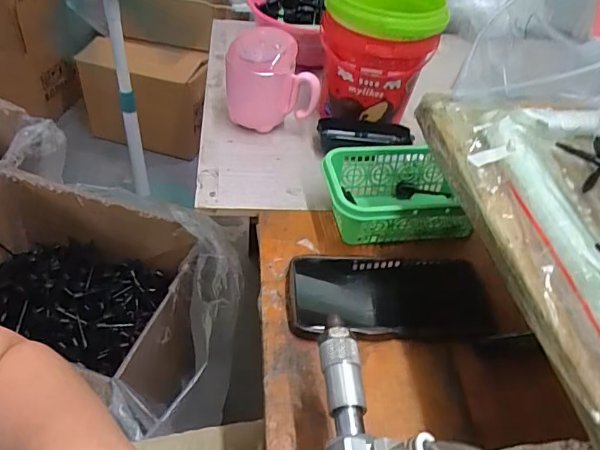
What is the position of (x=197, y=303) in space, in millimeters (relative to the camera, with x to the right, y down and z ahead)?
(-148, 113, 659)

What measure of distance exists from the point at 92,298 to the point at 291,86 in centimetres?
56.7

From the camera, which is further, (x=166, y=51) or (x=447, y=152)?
(x=166, y=51)

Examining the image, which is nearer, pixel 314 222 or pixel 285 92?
pixel 314 222

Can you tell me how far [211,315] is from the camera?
645 mm

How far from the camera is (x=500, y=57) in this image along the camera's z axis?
0.547m

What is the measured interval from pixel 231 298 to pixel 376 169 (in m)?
0.315

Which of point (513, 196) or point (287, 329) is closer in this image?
point (513, 196)

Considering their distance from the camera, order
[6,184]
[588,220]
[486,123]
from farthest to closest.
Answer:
1. [6,184]
2. [486,123]
3. [588,220]

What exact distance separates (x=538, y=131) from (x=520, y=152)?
0.035m

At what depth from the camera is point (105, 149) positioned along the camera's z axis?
5.474ft

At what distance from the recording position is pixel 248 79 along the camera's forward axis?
0.530m

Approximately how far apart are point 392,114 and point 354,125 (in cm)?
4.8

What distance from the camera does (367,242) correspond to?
44.1 cm

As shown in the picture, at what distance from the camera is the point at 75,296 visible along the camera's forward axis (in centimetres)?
82.6

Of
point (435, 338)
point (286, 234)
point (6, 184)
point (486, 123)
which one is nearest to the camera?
point (486, 123)

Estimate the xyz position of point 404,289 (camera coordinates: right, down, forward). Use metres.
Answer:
(0.091, 0.057, 0.404)

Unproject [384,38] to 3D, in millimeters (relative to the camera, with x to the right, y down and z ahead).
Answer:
(88, -195, 483)

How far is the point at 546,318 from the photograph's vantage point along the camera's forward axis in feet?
0.743

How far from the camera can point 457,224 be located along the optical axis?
43.6cm

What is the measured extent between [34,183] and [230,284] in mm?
449

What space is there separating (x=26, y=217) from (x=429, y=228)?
78.6 centimetres

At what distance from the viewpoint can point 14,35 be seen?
1.541 metres
